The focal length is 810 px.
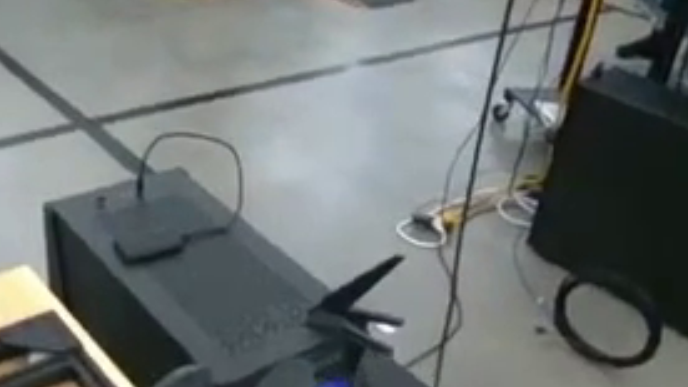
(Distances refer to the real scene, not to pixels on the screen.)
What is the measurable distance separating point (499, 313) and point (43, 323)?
1.816m

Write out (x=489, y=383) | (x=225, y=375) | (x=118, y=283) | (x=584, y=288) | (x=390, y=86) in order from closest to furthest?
1. (x=225, y=375)
2. (x=118, y=283)
3. (x=489, y=383)
4. (x=584, y=288)
5. (x=390, y=86)

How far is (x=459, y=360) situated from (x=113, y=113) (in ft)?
5.993

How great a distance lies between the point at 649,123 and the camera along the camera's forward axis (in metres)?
2.282

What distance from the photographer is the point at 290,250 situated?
2555 millimetres

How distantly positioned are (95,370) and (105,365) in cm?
1.1

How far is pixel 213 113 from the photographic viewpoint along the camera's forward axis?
3391 millimetres

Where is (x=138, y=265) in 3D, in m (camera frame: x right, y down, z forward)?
(-0.305, 0.107, 1.172)

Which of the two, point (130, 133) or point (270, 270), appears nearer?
point (270, 270)

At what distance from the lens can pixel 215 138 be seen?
10.501ft

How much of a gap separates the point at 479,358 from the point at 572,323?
0.329m

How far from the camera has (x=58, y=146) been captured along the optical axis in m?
2.972

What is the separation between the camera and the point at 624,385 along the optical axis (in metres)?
2.182

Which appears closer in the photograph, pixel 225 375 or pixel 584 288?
pixel 225 375

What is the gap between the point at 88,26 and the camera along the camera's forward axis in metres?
4.152

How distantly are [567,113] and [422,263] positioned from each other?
0.616 metres

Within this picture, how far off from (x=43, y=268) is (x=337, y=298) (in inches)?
58.14

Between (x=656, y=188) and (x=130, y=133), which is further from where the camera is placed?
(x=130, y=133)

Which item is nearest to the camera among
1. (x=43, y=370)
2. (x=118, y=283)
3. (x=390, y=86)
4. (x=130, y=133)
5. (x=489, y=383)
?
(x=43, y=370)

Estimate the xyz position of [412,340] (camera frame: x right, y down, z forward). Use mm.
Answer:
(181, 405, 2228)

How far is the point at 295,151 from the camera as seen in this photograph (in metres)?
3.185

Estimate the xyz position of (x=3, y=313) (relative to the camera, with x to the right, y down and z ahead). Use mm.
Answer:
(-337, 118, 769)

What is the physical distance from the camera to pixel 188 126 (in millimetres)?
3261
